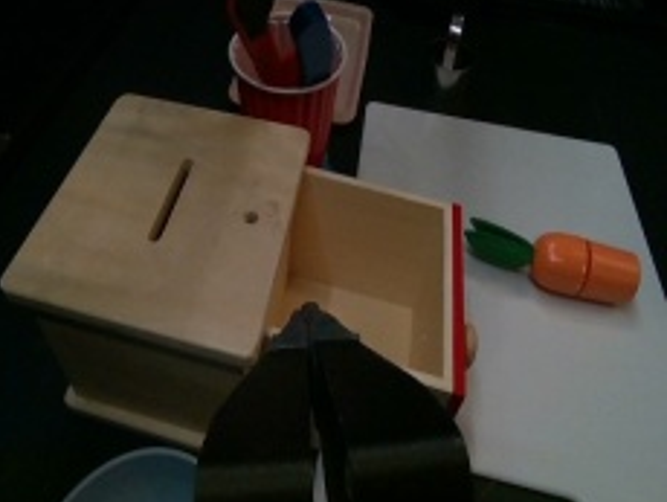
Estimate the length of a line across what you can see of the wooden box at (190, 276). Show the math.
Physical span: about 25.6 cm
Edges: (25, 244), (463, 331)
Span in pixels = sqrt((463 - 25)^2 + (331 - 244)^2) = 447 px
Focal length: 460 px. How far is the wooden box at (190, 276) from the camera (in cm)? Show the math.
Distance from the camera = focal length * physical span / span in pixels = 460 * 25.6 / 447 = 26.3 cm
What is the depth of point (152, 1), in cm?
63.8
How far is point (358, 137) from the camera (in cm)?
49.4
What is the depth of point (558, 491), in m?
0.302
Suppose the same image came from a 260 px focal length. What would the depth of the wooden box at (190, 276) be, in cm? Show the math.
Distance from the camera = focal length * physical span / span in pixels = 260 * 25.6 / 447 = 14.9 cm
